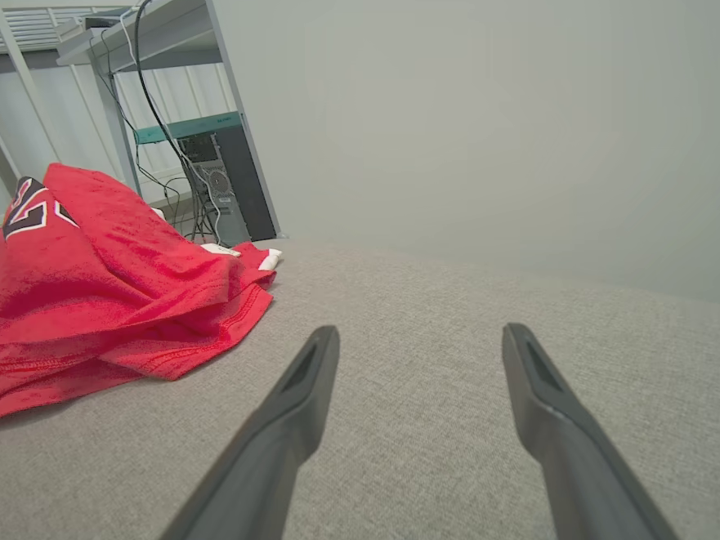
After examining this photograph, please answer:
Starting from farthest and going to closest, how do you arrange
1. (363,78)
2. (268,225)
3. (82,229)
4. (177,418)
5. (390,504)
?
(268,225) > (363,78) > (82,229) > (177,418) > (390,504)

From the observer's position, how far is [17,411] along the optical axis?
0.787 feet

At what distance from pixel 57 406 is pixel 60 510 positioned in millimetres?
94

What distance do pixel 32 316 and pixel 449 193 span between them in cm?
52.4

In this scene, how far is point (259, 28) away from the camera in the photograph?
0.776 m

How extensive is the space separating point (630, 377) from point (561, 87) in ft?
1.396

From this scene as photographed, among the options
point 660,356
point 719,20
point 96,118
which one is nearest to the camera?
point 660,356

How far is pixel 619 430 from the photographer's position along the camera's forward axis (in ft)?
0.459

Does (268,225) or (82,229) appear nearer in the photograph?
(82,229)

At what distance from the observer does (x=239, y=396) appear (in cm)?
21.6

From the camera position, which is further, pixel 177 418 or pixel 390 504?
pixel 177 418

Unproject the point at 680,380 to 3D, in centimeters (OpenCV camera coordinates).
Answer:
(14.4, 4.9, 15.9)

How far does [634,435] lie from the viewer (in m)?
0.137

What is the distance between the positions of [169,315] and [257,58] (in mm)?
700

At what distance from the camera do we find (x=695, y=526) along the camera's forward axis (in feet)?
0.332

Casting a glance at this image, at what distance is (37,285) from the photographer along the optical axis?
0.272 metres

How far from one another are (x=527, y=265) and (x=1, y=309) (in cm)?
57.2

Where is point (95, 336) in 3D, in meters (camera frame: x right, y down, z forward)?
(-0.147, 0.038, 0.243)

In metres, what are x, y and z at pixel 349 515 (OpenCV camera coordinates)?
(-0.004, 0.086, 0.136)

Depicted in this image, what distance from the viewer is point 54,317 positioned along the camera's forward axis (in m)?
0.271

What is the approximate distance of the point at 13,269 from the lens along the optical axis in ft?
0.895

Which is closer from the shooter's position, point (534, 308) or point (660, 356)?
point (660, 356)

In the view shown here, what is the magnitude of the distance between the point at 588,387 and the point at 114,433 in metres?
0.232
